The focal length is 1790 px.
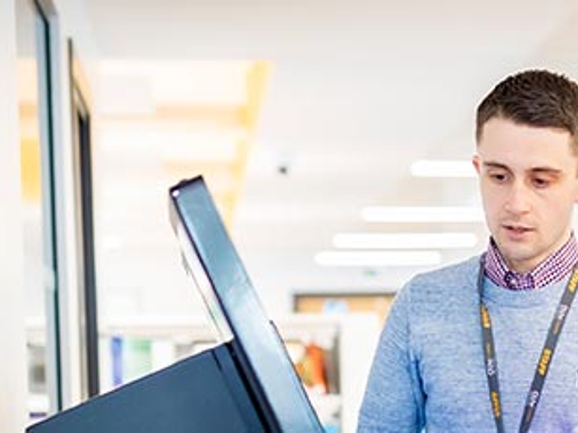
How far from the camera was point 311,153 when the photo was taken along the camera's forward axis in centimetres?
929

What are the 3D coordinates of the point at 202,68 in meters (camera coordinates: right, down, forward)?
(-0.36, -0.62, 7.73)

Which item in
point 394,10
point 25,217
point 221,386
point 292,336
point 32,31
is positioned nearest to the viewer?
point 221,386

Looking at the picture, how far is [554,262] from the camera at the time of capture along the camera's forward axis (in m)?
1.94

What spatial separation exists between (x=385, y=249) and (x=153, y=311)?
3558mm

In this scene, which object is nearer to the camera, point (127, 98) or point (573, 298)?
point (573, 298)

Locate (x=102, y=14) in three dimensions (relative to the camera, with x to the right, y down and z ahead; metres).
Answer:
(-0.52, -0.58, 5.27)

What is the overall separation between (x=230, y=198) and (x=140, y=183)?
80 centimetres

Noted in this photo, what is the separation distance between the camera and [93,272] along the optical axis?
5.32 m

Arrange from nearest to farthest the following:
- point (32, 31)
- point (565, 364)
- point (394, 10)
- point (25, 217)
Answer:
point (565, 364) < point (25, 217) < point (32, 31) < point (394, 10)

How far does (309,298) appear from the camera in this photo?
2163cm

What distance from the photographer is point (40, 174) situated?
3.42m

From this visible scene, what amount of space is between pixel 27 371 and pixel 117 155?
7419mm

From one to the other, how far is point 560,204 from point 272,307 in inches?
732

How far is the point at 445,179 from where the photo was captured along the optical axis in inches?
416

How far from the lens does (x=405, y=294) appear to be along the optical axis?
6.69 ft

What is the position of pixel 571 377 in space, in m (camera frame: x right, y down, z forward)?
(0.30, 0.17, 1.92)

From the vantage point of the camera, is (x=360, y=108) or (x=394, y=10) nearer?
(x=394, y=10)

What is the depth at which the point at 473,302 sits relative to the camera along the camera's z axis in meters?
1.98

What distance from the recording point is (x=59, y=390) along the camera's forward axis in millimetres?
3674

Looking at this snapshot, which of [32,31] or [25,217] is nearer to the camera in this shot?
[25,217]

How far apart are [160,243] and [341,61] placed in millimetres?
12219

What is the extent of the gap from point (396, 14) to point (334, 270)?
54.4 feet
